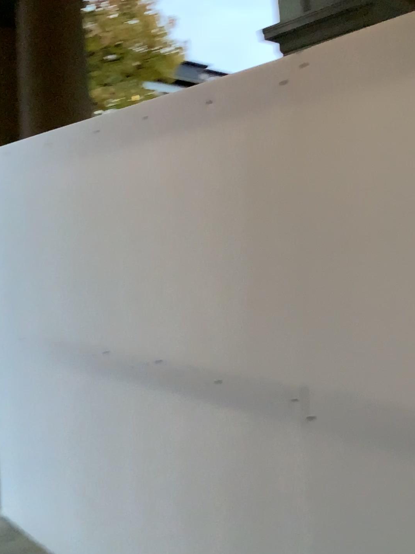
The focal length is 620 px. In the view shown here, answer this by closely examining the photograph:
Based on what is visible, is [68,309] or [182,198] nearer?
[182,198]

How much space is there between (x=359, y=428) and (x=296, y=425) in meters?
0.25

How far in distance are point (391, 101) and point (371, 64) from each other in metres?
0.13

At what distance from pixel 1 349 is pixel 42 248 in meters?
0.88

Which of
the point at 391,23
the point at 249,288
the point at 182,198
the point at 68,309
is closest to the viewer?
the point at 391,23

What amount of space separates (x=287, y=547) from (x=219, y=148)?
1.33 metres

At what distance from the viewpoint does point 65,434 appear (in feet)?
10.4

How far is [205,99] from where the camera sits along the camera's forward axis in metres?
2.14

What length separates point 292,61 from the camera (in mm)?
1835

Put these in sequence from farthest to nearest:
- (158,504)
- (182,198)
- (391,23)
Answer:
(158,504), (182,198), (391,23)

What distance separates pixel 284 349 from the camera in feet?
6.31

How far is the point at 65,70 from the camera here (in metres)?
3.31

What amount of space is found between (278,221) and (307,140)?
26 cm

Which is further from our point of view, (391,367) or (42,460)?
(42,460)

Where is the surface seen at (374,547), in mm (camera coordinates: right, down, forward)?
(465, 754, 1695)

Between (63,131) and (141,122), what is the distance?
679 millimetres

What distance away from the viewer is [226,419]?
2166 mm

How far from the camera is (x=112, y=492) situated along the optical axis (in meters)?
2.82

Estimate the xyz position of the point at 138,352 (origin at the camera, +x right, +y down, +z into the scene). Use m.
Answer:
(-0.29, 0.31, 2.57)

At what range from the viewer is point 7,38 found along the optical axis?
383 cm

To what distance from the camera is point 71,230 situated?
2936 mm

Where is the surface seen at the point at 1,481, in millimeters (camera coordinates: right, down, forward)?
(-1289, 1278, 3918)

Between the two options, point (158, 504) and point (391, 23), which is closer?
point (391, 23)
